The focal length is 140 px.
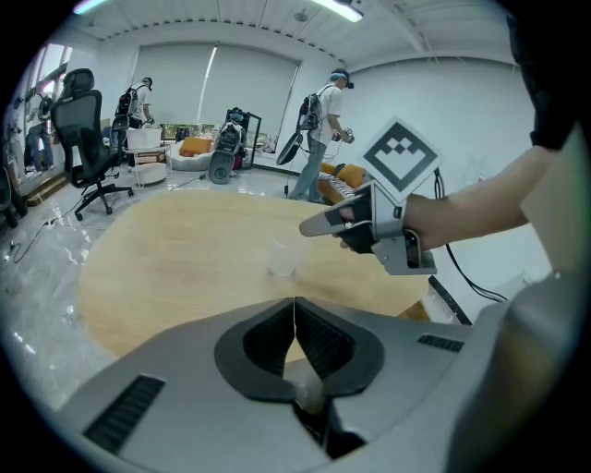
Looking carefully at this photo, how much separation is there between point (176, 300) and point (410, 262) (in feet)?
1.028

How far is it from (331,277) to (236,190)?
1.696m

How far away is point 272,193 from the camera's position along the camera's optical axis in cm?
189.4

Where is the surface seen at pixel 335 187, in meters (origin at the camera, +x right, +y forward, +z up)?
(0.539, 1.706, 0.581)

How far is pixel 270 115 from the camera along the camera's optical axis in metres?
2.424

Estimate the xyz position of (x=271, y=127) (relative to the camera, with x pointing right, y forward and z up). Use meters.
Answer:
(-0.469, 2.580, 2.277)

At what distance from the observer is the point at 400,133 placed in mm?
92

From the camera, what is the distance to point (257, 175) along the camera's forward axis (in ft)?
8.116

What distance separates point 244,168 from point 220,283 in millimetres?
2832

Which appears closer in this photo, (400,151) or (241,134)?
(400,151)

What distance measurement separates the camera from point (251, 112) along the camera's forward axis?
89.03 inches

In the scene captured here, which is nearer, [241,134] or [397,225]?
[397,225]

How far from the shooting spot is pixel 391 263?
143 mm

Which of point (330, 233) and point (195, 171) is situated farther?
point (195, 171)

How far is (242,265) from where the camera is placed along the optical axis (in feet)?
0.805

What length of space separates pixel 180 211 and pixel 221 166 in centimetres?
163.3

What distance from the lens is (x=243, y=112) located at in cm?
181.9

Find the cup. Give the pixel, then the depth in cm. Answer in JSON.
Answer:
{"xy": [283, 259], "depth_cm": 21.5}
